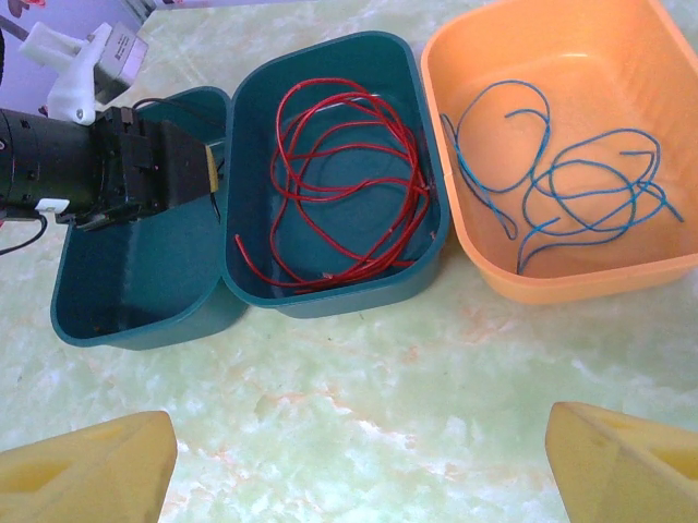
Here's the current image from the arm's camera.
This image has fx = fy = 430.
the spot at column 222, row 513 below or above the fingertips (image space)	below
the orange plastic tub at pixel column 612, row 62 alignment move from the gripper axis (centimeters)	right by 20.8 / up by 7.7
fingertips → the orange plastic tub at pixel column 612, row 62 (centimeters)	37.8
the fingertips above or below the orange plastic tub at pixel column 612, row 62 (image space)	below
